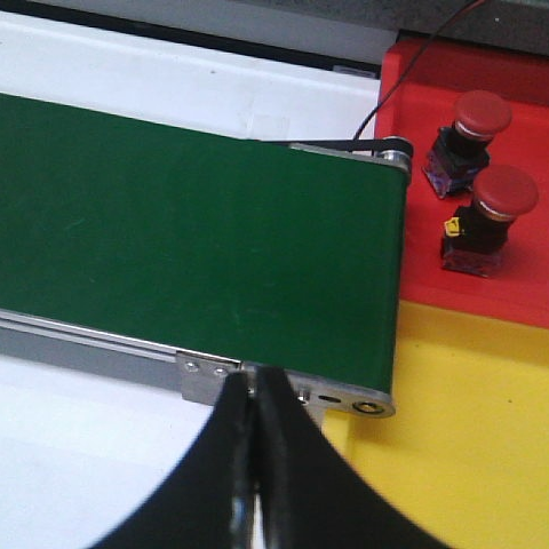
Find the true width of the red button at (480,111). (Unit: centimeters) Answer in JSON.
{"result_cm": 3.6}
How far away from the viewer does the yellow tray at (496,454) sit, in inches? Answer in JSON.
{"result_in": 13.1}
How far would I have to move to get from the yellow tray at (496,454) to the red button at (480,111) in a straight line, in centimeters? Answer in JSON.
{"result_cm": 21.7}
